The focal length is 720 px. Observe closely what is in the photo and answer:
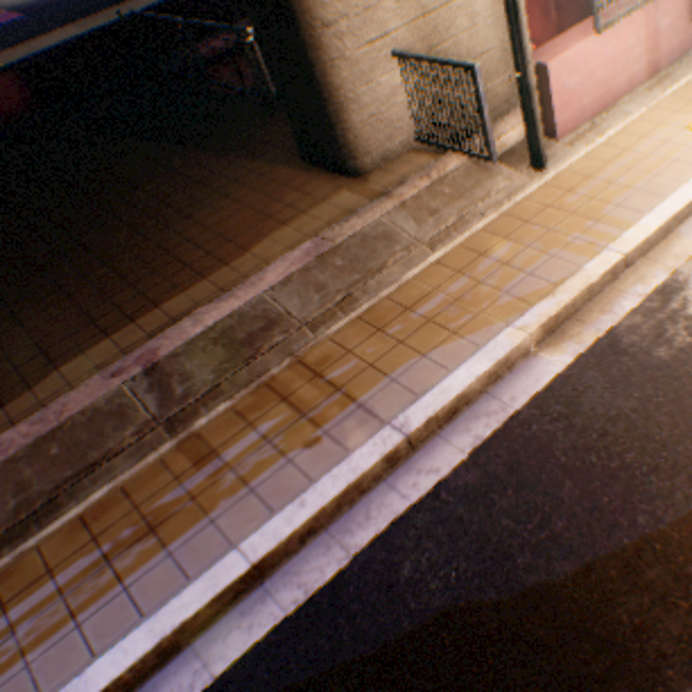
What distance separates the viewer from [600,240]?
6918mm

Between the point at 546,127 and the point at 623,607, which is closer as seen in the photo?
the point at 623,607

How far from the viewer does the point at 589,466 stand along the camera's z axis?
5.22 m

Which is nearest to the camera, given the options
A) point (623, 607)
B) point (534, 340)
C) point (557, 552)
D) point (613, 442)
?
point (623, 607)

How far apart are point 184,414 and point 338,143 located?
13.1ft

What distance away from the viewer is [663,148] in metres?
7.87

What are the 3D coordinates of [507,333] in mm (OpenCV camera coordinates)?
(1467, -114, 6309)

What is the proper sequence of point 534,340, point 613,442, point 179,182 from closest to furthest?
point 613,442
point 534,340
point 179,182

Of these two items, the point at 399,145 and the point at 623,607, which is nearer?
the point at 623,607

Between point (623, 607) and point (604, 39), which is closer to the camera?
point (623, 607)

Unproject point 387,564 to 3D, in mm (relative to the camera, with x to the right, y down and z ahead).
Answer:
(328, 1548, 5187)

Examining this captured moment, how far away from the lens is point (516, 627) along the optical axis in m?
4.51

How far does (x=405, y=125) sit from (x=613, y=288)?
12.5 ft

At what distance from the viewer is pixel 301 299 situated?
24.6 feet

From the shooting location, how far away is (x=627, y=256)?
6.67 metres

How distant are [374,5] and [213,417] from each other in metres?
5.03

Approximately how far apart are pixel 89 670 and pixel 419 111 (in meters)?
7.07

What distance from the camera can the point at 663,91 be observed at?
8899mm

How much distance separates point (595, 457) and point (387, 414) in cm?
172

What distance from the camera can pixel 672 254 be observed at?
265 inches

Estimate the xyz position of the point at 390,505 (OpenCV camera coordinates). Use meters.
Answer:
(0.37, 1.21, 5.56)

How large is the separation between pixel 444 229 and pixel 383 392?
95.8 inches

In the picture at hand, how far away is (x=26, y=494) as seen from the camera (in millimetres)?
6535
